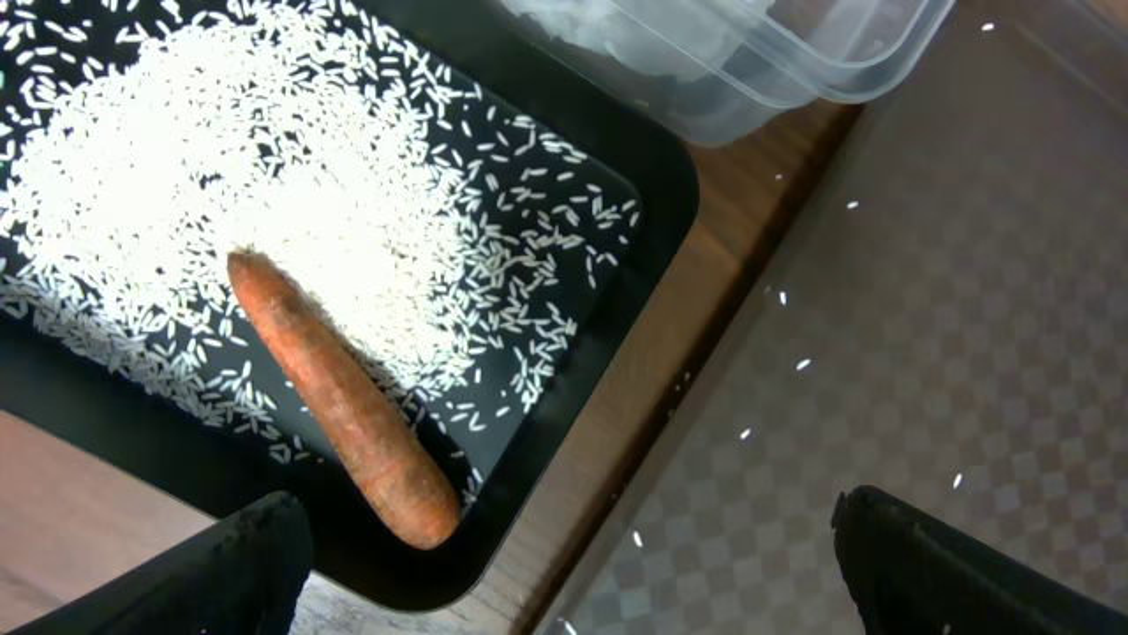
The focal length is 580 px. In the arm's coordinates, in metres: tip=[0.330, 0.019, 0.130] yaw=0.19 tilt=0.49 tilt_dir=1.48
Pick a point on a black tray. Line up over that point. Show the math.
Black tray: pixel (60, 390)
Going straight down, the gripper lands at: (516, 405)
Offset right in the image ≈ -0.159 m
Offset up in the image ≈ 0.007 m
Image right, in the arm's axes = (cos(yaw), sin(yaw)) = (cos(0.19), sin(0.19)) = (0.982, 0.189)
Image up, in the arm's axes = (-sin(yaw), cos(yaw)) = (-0.189, 0.982)
Move = offset right · image right + offset up · image up = -0.159 · (0.982, 0.189) + 0.007 · (-0.189, 0.982) = (-0.157, -0.023) m
New position = tip + move = (0.330, 0.019) + (-0.157, -0.023) = (0.173, -0.004) m
Distance to move = √((-0.157)² + (-0.023)²) = 0.159 m
Already lined up (within 0.02 m)? 0.159 ≥ 0.02, so no
